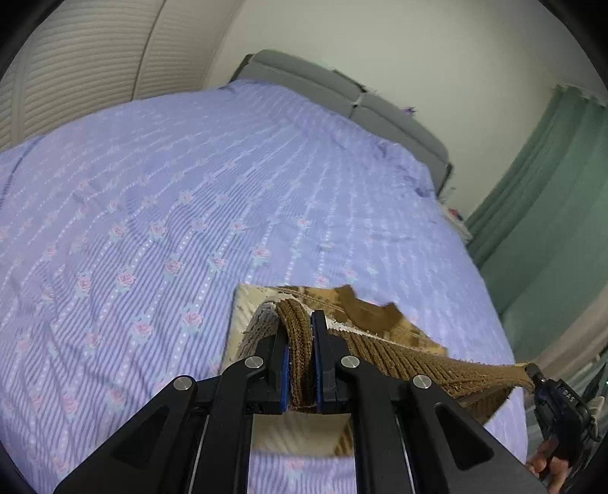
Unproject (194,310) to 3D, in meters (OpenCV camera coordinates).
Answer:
(-0.123, 0.061, 0.240)

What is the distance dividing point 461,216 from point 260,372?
248.2 cm

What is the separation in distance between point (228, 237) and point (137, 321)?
178mm

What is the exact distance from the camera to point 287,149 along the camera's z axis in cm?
67.7

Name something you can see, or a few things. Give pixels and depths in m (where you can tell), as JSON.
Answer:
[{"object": "grey headboard", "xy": [342, 95], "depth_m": 1.352}, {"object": "ribbed knit band", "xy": [399, 359]}]

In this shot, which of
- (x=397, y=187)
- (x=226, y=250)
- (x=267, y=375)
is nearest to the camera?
(x=267, y=375)

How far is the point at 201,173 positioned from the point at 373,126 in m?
1.435

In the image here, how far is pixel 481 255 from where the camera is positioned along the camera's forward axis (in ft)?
5.044

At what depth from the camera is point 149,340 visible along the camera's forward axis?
194 millimetres

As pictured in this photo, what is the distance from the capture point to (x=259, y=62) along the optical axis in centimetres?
123.2

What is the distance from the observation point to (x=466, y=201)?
5.954 ft

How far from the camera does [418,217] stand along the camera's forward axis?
825 millimetres

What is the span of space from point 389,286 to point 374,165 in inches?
31.14

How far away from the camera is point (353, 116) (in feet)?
4.570

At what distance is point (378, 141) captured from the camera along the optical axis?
1247 mm

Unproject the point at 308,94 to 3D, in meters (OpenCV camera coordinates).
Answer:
(0.040, -1.126, 1.322)

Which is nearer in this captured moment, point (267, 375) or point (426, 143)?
point (267, 375)

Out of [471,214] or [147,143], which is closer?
[147,143]
